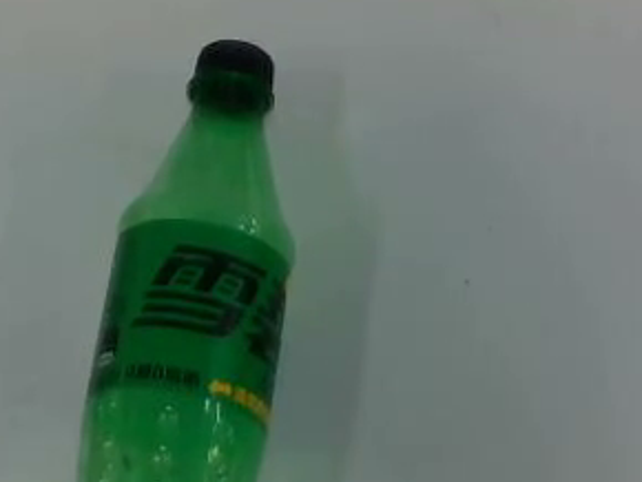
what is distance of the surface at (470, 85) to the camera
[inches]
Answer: Somewhere near 21.2 in.
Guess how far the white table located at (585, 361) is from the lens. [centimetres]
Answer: Approximately 48.4 cm.
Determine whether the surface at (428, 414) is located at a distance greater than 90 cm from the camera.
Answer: No.
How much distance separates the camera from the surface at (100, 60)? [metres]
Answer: It's 0.541 m away.
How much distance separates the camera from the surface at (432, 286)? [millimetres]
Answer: 497 mm or so.
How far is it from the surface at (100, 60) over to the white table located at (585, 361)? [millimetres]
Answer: Around 221 mm.
